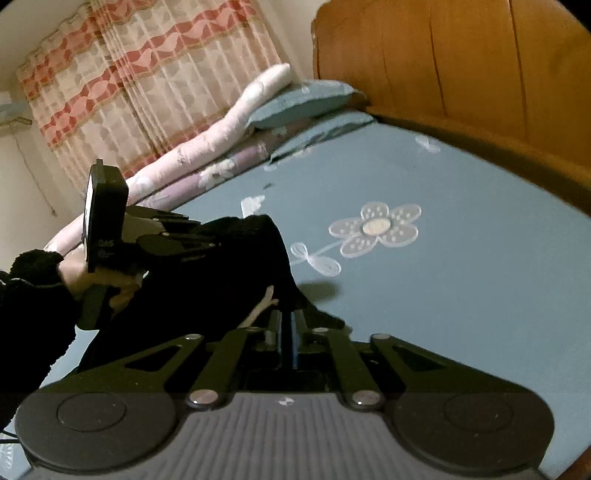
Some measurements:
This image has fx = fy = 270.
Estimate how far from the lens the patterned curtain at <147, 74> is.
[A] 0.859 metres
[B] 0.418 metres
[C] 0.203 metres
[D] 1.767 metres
D
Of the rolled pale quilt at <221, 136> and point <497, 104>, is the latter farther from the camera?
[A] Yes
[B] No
B
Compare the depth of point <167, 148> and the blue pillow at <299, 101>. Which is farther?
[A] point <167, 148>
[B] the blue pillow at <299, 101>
A
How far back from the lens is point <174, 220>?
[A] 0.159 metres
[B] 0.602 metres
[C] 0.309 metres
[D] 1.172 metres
C
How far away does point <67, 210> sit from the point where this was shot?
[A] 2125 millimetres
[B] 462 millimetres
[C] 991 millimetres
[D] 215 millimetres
A
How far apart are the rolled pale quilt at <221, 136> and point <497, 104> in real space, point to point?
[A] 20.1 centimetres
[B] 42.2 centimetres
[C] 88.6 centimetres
C
